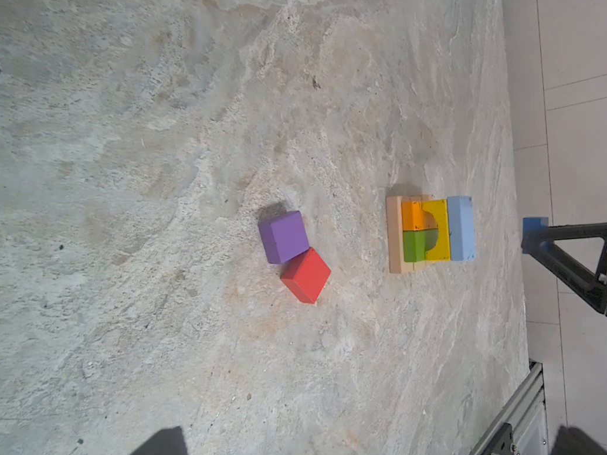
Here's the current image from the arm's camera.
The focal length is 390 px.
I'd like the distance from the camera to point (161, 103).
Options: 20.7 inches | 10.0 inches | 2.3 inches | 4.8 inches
10.0 inches
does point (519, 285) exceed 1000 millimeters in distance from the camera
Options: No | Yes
No
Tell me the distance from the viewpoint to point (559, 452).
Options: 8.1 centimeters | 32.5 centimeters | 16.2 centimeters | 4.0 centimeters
8.1 centimeters
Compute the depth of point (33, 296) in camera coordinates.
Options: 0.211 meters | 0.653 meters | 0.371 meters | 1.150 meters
0.211 meters
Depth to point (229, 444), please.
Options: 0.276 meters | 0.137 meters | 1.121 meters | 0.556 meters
0.276 meters
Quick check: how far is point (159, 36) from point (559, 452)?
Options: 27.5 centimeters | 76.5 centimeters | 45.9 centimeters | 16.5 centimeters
27.5 centimeters
